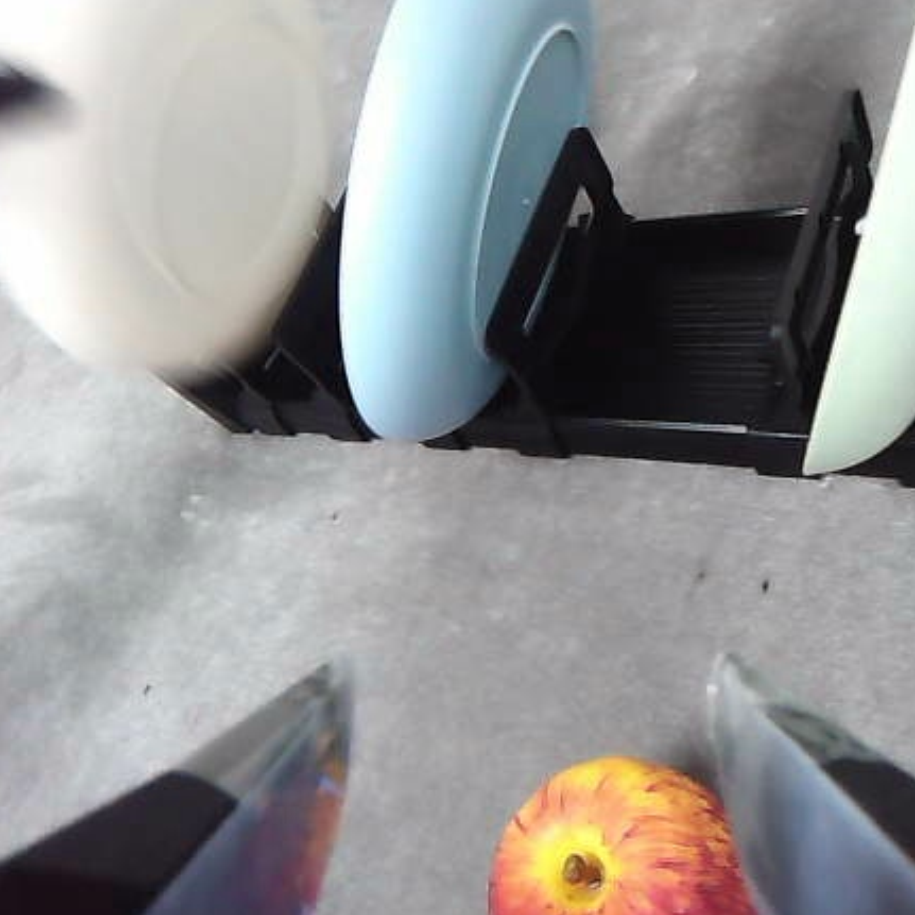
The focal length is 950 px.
Pointing the TCP at the apple at (620, 867) means moving it in the image down.
Compared with the jaws, the apple at (620, 867) is off to the right.
Along the gripper's pointing direction, the apple at (620, 867) lies ahead of the fingertips by 80 millimeters.
